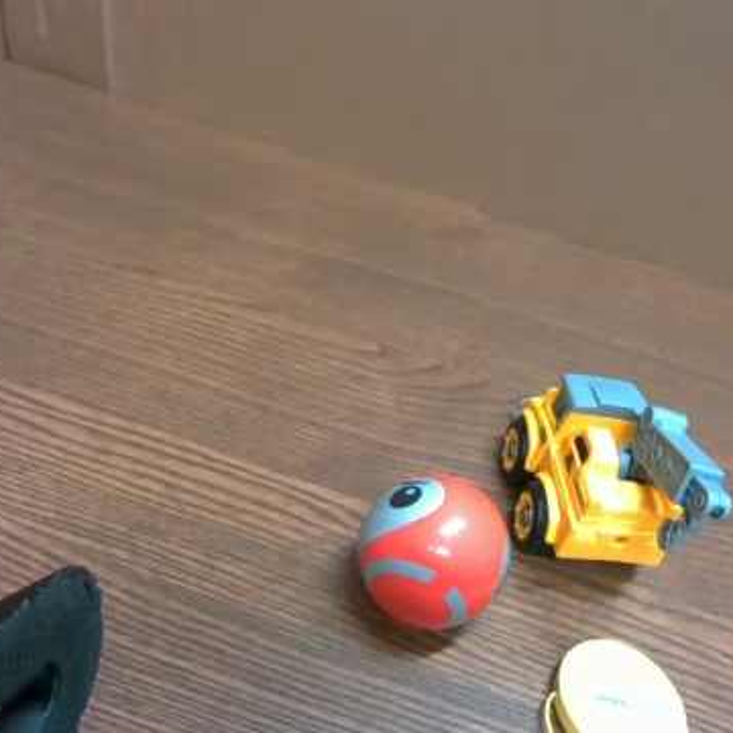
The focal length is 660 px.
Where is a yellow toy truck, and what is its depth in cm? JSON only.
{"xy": [613, 475], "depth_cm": 27.7}
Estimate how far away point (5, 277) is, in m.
0.37
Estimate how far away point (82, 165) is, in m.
0.49
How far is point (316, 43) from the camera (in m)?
0.55
